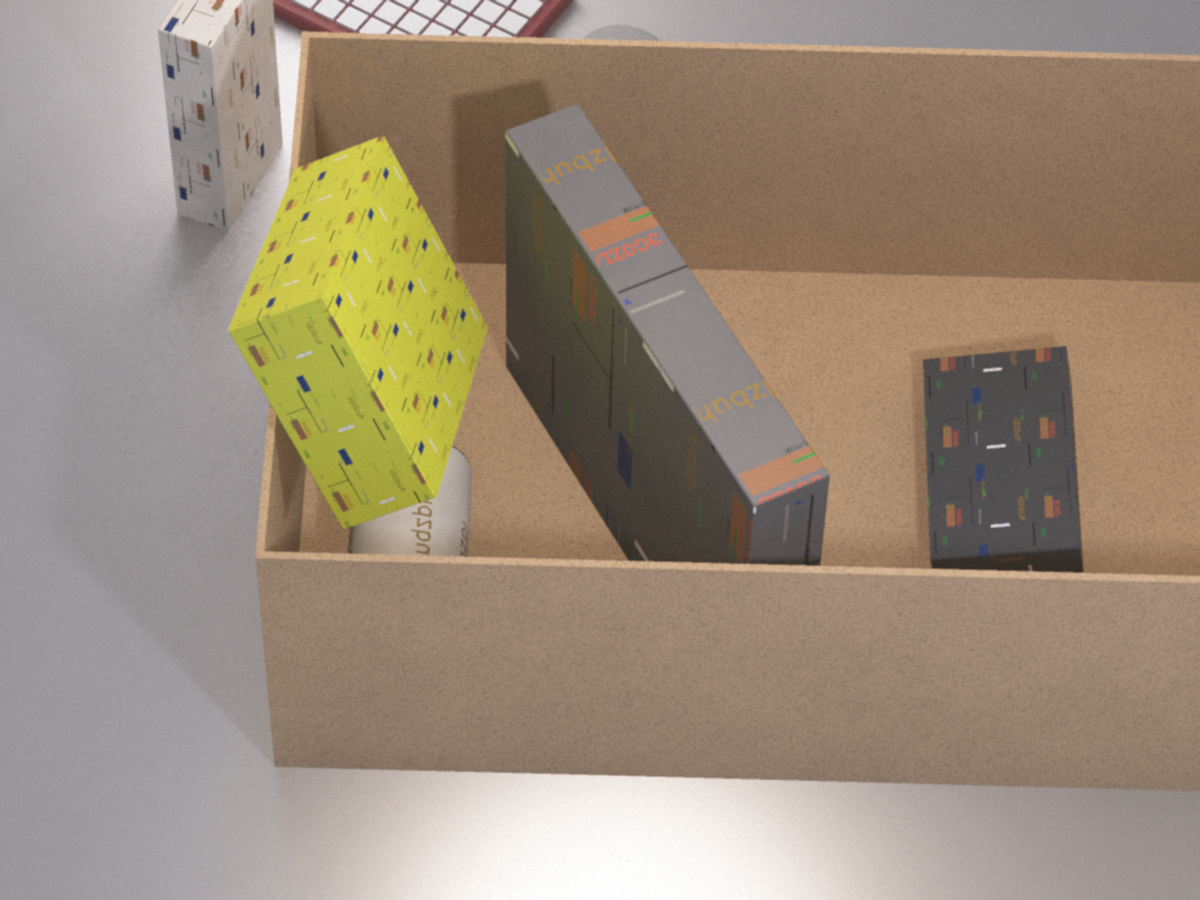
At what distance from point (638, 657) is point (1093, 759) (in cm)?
29.2

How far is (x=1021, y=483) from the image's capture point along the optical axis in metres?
2.468

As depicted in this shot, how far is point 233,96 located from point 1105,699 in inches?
27.54

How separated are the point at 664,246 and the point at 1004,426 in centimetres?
29.1

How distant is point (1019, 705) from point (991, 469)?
0.209 meters

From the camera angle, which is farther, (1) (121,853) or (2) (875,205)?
(2) (875,205)

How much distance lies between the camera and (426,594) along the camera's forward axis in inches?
88.27

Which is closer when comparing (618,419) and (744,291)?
(618,419)

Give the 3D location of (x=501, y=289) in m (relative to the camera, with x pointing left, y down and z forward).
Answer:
(0.065, -0.106, 2.614)

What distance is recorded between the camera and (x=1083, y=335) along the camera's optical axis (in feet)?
8.527

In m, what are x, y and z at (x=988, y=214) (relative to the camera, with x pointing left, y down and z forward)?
(-0.253, -0.154, 2.576)

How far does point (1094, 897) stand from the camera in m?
2.348

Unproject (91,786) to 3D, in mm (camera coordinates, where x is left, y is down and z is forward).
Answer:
(307, 203, 2383)

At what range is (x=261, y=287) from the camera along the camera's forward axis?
2251 millimetres

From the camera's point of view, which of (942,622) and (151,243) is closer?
(942,622)

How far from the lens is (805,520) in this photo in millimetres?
2262

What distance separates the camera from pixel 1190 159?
2.528 m

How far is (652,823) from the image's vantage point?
7.788 feet

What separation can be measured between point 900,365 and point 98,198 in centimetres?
55.1

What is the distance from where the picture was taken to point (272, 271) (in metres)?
2.264

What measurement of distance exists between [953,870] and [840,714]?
0.120 meters
